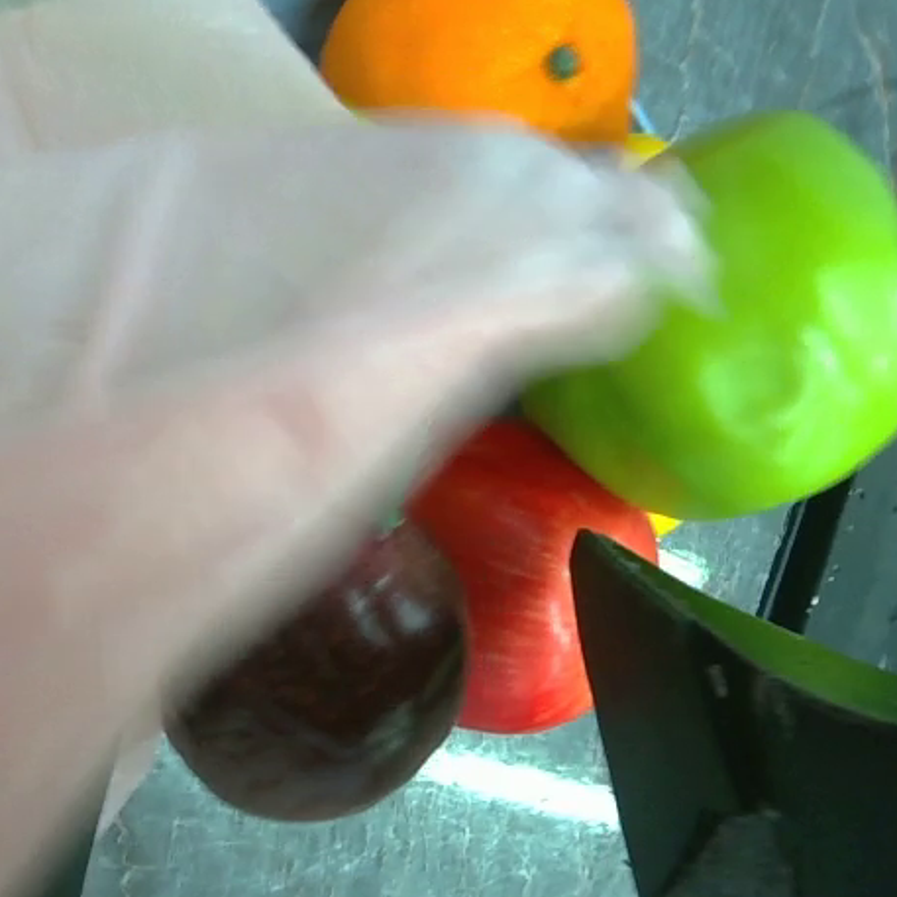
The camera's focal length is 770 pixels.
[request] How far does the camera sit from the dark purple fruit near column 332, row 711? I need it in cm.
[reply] 13.0
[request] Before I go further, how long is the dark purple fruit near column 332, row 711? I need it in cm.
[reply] 5.7
